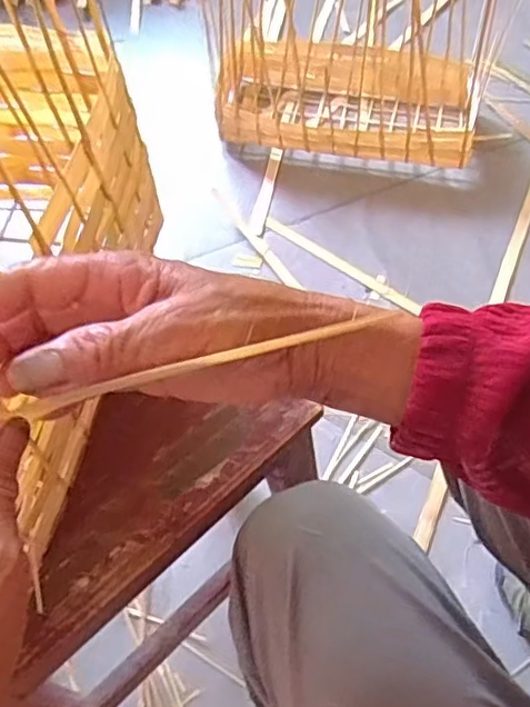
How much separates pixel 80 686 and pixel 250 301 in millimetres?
596

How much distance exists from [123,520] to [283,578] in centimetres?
12.5

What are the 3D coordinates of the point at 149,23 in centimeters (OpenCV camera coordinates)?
(-22.6, -66.4, 136.5)

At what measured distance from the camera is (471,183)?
3.555 ft

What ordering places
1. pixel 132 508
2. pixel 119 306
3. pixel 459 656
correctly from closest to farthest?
pixel 119 306, pixel 459 656, pixel 132 508

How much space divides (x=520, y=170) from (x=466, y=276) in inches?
9.67

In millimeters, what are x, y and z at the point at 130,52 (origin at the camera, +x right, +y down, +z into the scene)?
(-256, -588, 1328)

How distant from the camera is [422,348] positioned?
0.285 meters

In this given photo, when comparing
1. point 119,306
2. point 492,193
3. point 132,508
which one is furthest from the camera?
point 492,193

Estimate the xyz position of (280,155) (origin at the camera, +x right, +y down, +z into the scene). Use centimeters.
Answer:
(3.2, -33.8, 113.4)

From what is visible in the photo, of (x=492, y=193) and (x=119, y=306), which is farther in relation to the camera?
(x=492, y=193)

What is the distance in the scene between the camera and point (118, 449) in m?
0.477

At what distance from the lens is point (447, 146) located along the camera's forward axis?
40.66 inches

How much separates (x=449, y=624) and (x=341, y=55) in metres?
1.060

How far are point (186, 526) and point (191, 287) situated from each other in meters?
0.219

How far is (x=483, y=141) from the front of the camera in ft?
3.653

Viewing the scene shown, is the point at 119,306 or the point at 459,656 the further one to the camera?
the point at 459,656

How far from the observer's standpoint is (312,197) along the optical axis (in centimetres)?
111.1

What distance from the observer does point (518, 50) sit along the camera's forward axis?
123.6 cm

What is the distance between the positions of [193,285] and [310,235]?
0.778 metres

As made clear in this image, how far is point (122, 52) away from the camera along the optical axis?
1.341 metres

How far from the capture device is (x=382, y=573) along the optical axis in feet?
1.250
